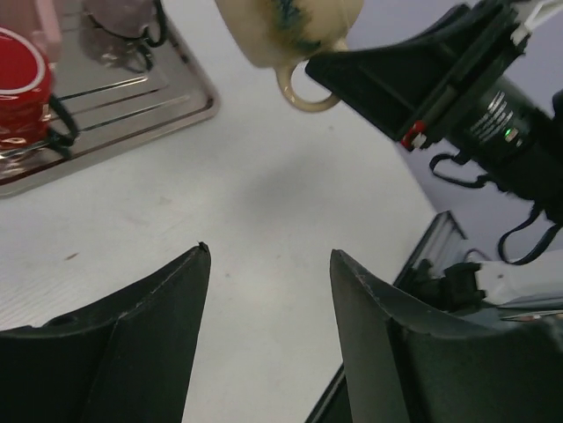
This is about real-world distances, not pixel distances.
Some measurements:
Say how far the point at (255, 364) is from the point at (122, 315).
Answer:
around 16.2in
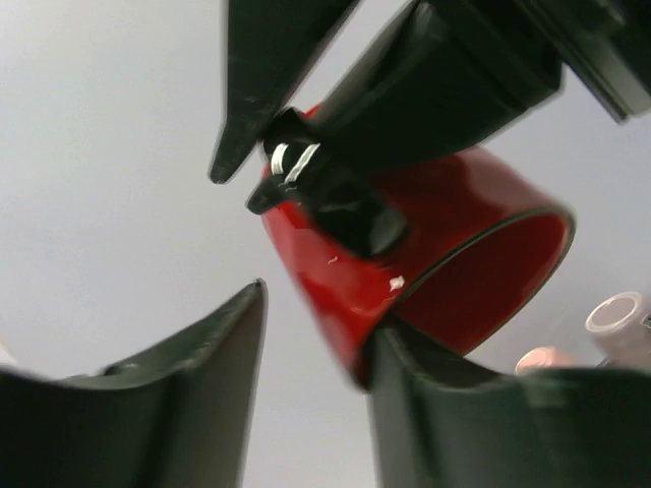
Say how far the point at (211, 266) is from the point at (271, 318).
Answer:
around 4.8in
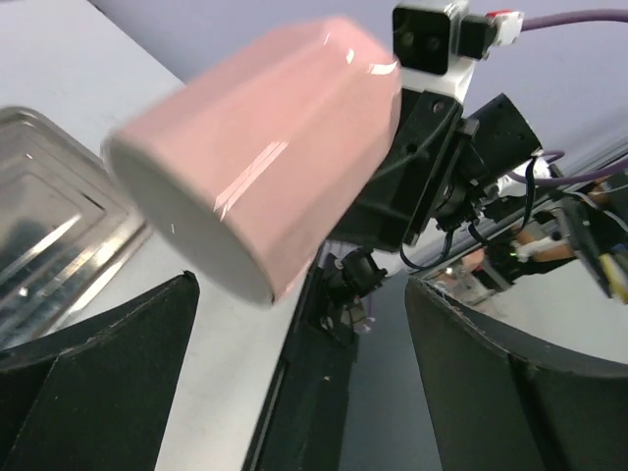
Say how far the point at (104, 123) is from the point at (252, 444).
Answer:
around 21.8in
